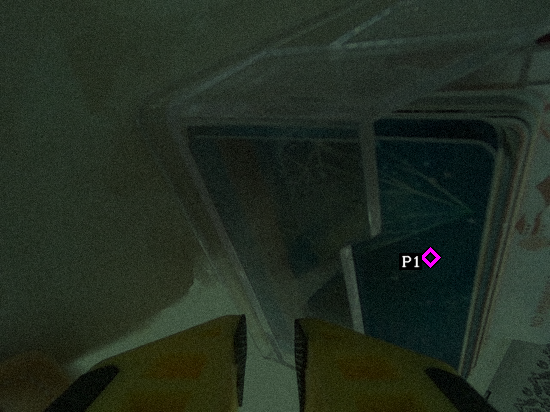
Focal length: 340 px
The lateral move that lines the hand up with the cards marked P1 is 2.7 cm to the right.
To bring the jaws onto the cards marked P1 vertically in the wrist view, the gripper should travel 3.9 cm up.
